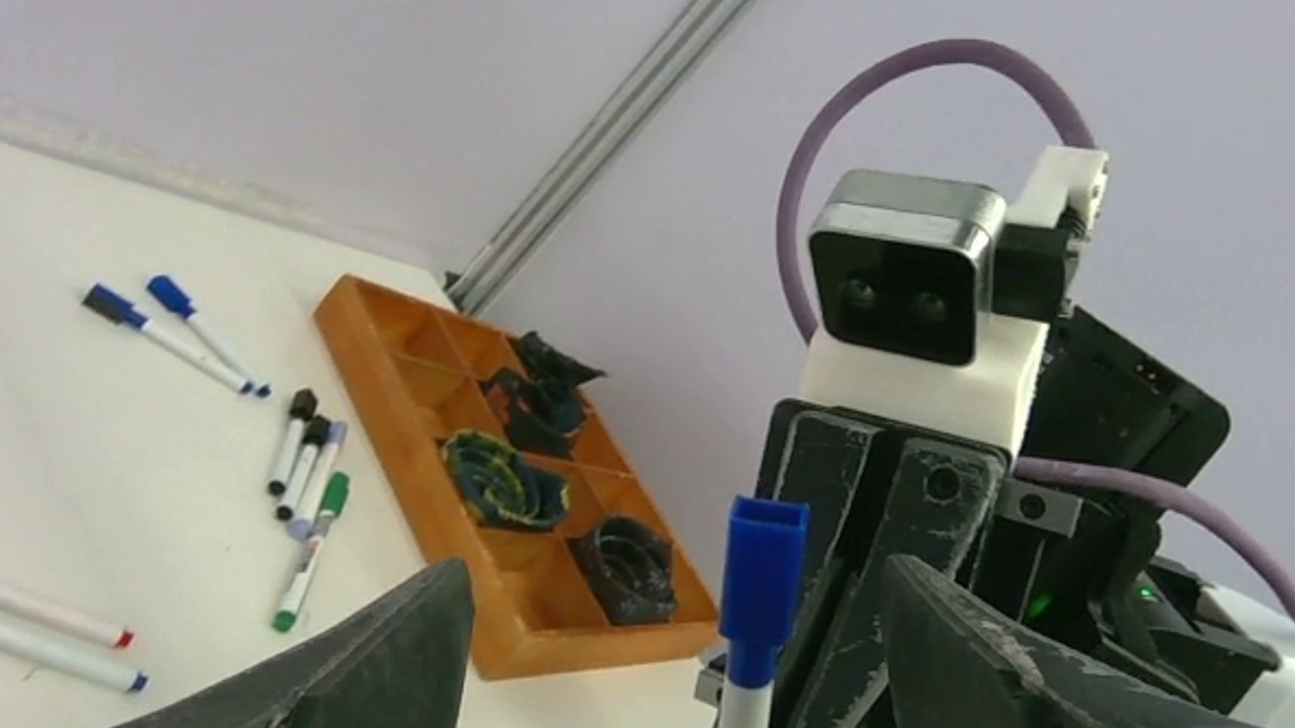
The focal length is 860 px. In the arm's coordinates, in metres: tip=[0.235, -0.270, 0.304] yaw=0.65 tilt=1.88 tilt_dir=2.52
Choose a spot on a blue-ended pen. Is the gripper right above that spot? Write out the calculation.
Blue-ended pen: at (764, 565)
Where the gripper would land: (673, 576)
Offset right in the picture ≈ 0.008 m
Offset up in the picture ≈ -0.002 m
Picture right, in the arm's axes = (cos(yaw), sin(yaw)) = (cos(0.65), sin(0.65)) = (0.796, 0.605)
Picture up, in the arm's axes = (-sin(yaw), cos(yaw)) = (-0.605, 0.796)
Move = offset right × picture right + offset up × picture up = 0.008 × (0.796, 0.605) + (-0.002) × (-0.605, 0.796) = (0.008, 0.003) m
Goal = tip + move = (0.235, -0.270) + (0.008, 0.003) = (0.243, -0.267) m
Length of the move = √(0.008² + 0.003²) = 0.009 m
Lined up (within 0.02 m)? 0.009 < 0.02, so yes
